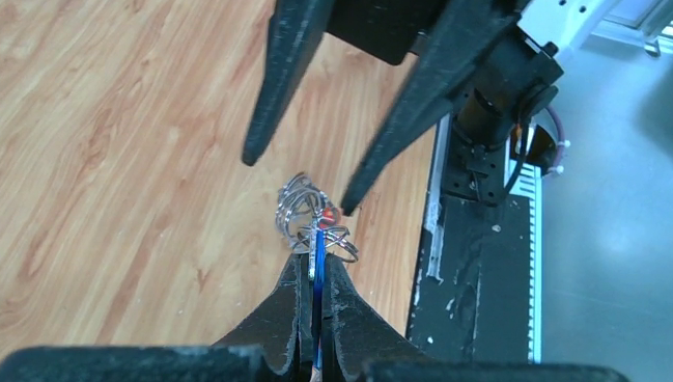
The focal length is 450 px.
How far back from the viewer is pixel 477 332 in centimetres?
43.2

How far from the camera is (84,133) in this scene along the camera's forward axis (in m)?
0.489

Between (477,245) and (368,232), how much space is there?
0.388 ft

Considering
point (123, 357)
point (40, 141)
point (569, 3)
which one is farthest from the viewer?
point (40, 141)

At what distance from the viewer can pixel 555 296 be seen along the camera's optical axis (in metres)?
0.466

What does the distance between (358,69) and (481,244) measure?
27.7 cm

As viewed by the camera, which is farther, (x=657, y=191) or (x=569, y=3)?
(x=657, y=191)

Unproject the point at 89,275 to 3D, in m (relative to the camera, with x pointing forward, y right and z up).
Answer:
(0.411, -0.234, -0.080)

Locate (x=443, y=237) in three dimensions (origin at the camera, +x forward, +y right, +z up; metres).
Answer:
(0.486, 0.114, -0.050)

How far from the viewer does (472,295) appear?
17.89 inches

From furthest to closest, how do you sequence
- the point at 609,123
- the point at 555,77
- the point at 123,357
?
1. the point at 609,123
2. the point at 555,77
3. the point at 123,357

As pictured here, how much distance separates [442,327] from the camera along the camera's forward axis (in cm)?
43.3

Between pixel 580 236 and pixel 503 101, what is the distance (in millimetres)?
182

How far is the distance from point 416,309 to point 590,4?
315 mm

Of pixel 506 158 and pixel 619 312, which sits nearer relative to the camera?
pixel 619 312

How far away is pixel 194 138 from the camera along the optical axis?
0.507 meters

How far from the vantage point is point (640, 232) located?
0.524m

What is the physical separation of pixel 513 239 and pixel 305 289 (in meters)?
0.432

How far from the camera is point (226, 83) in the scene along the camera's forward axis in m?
0.554

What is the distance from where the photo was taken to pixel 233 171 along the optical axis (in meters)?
0.491

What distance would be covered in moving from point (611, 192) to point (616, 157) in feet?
0.194

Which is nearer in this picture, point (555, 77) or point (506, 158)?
point (555, 77)

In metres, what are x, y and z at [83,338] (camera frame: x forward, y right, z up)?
(0.382, -0.225, -0.131)
